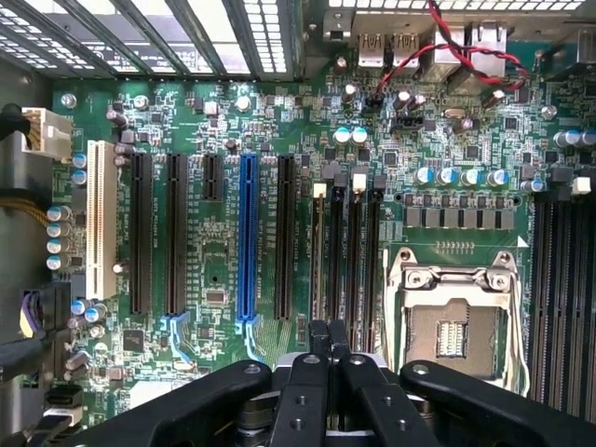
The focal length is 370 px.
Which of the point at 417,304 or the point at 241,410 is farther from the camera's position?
the point at 417,304

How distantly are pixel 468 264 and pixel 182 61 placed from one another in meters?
0.19

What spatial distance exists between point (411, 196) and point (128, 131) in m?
0.16

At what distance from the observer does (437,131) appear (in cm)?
20.4

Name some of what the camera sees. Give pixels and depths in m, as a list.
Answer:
- CPU socket (461, 326): 0.205 m

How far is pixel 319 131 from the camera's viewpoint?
205mm

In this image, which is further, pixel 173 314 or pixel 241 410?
pixel 173 314

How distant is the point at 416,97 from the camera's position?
19.1 centimetres

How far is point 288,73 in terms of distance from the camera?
0.19m

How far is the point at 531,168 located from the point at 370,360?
156 millimetres

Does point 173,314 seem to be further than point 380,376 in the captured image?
Yes

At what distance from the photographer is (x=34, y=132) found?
0.18m

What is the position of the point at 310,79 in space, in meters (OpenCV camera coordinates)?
(0.007, -0.083, 0.205)

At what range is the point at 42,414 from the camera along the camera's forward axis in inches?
8.15

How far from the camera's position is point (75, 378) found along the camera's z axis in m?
0.21

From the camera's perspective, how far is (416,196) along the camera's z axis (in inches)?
8.06

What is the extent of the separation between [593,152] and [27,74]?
31.4cm

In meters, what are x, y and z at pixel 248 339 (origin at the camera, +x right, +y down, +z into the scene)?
(-0.026, 0.059, 0.194)
